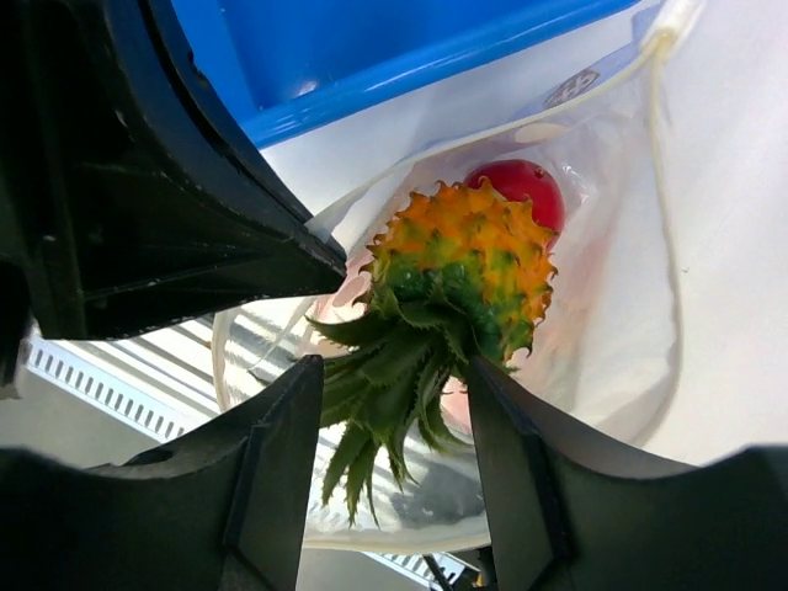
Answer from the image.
Query: Along the tool's pointing axis, how far past the tip is the pineapple at x=462, y=264? Round it. Spell it out.
Result: seven centimetres
Query: So is the pineapple at x=462, y=264 left of the fingers, or right of them?
Result: right
Query: Depth of the zip-top bag at x=616, y=320 from the viewer? Round it. Spell it out.
Result: thirty-eight centimetres
Query: Estimate how far the zip-top bag at x=616, y=320 sits to the left or right of the gripper tips. Round it. Spell it out.
Result: right: seventeen centimetres
